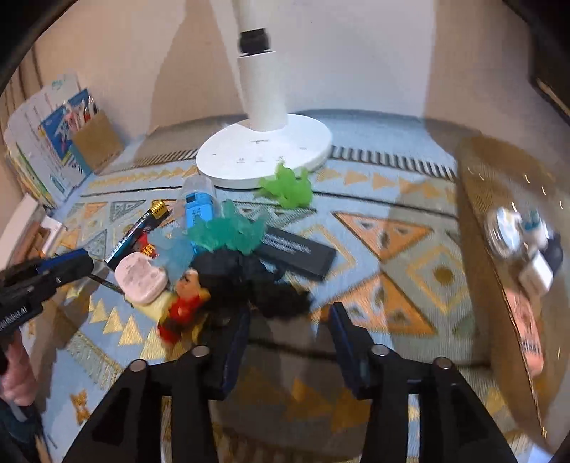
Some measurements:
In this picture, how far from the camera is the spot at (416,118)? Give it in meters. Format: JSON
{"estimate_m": 0.225}
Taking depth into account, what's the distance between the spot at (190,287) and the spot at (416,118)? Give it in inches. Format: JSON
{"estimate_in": 13.0}
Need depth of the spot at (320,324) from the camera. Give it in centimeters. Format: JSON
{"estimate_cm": 12.4}
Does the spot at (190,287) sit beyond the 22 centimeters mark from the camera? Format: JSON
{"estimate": false}
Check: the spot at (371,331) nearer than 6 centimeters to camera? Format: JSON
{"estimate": false}
